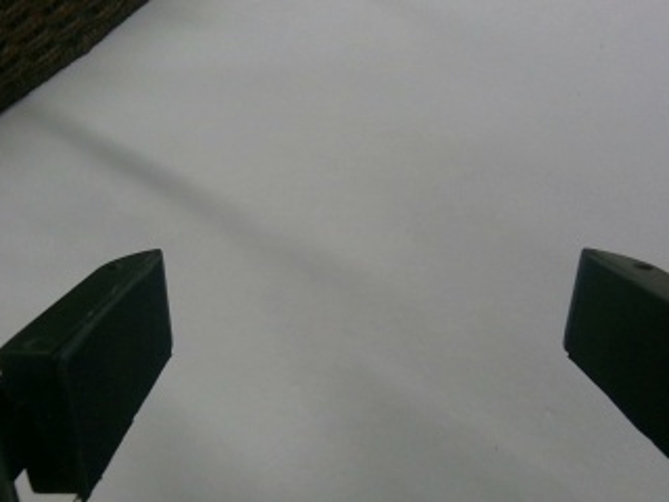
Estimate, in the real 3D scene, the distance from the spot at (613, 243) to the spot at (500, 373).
76 mm
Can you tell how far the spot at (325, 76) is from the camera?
272 mm
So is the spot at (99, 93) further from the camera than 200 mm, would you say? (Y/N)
Y
